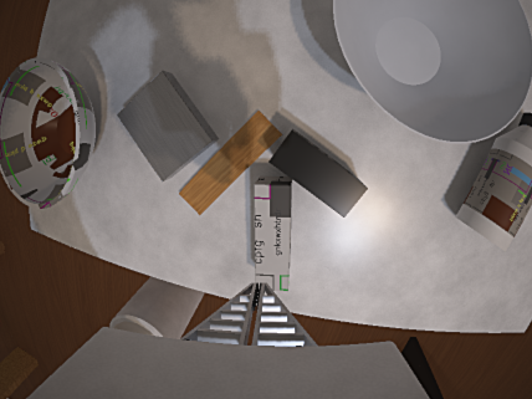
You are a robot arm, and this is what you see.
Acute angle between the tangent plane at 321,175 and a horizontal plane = 0 deg
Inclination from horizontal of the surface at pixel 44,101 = 51 deg
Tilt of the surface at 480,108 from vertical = 28 deg
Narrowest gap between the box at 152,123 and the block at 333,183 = 0.05 metres
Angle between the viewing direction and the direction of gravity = 16 deg
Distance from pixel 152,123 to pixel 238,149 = 0.08 metres
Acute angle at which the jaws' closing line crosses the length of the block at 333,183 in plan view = 35 deg
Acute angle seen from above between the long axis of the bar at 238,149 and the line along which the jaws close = 45 deg
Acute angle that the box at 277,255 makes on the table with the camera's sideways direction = 90 deg
